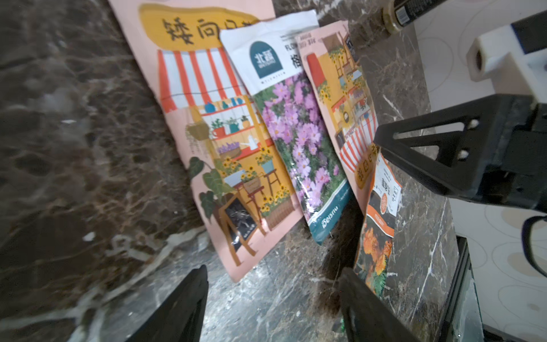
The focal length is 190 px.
> If the robot picked up the peach shop-front packet at <213, 148>, would it need to carry it left or right to reach the orange marigold packet at <379, 231>?
right
> Imagine someone sliding the orange marigold packet at <379, 231> over to the purple flower packet at <295, 142>. Right or left, in the image?
left
> Can you tell whether the peach shop-front packet at <213, 148> is farther from the camera or closer to it than the orange marigold packet at <379, 231>?
closer
> Suppose the gripper extends 7 inches forward. Do the fingertips end up short of the point level with the purple flower packet at <295, 142>?
Nope
